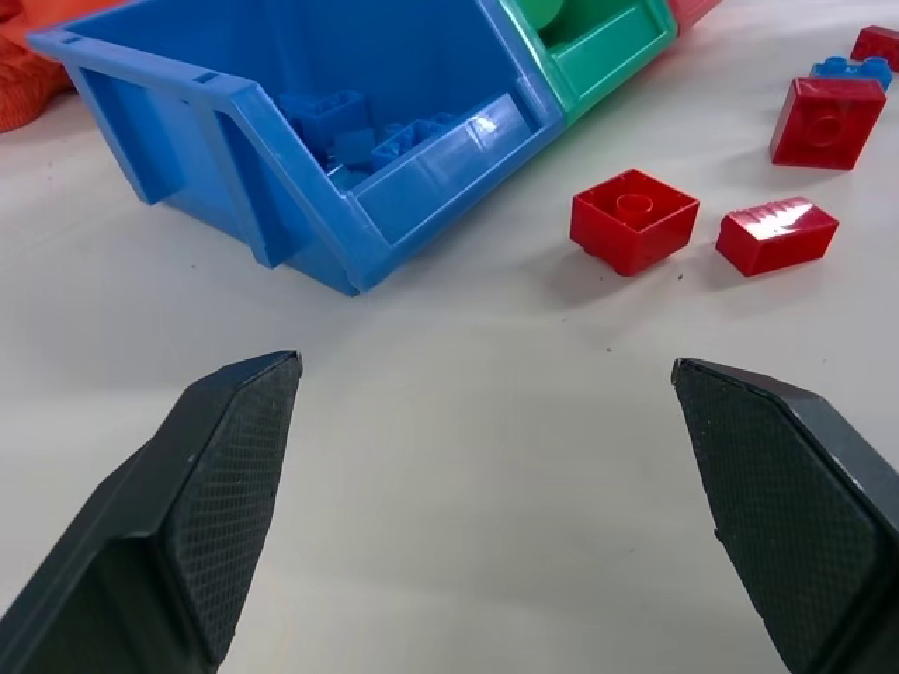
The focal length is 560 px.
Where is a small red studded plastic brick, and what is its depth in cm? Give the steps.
Location: (632, 221)
Endpoints: (576, 197), (680, 247)
Size in the image = √((680 - 576)² + (247 - 197)²) = 115 px
Actual size ≈ 4.2 cm
Distance = focal length × actual size / size in the image = 560 × 4.2 / 115 = 20.5 cm
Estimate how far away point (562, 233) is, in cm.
22.9
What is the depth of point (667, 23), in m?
0.29
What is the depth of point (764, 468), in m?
0.07
